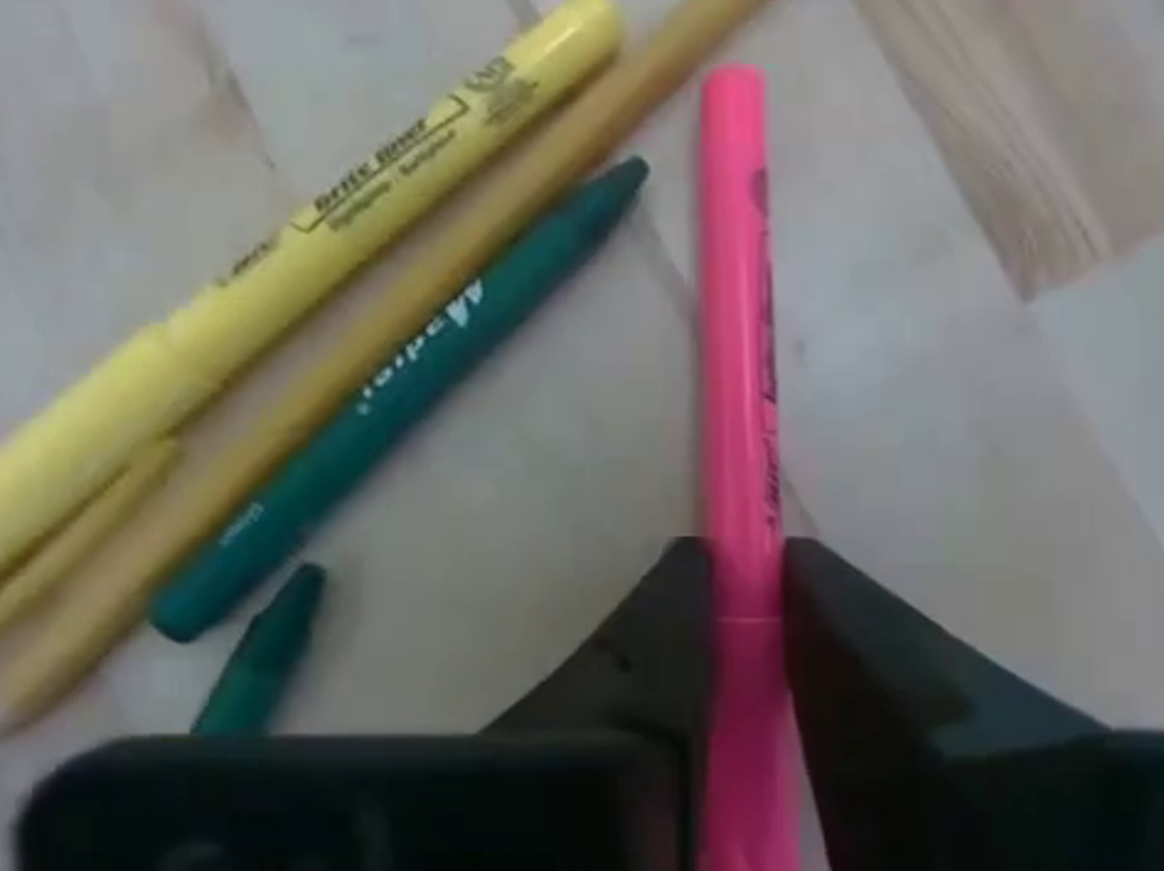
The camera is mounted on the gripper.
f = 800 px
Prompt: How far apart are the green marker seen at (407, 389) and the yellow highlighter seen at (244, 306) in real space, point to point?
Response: ~22 mm

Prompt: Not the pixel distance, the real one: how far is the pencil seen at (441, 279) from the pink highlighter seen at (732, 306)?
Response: Roughly 37 mm.

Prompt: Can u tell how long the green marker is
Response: My estimate is 83 mm.

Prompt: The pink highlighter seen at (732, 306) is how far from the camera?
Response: The camera is 103 mm from the pink highlighter seen at (732, 306).

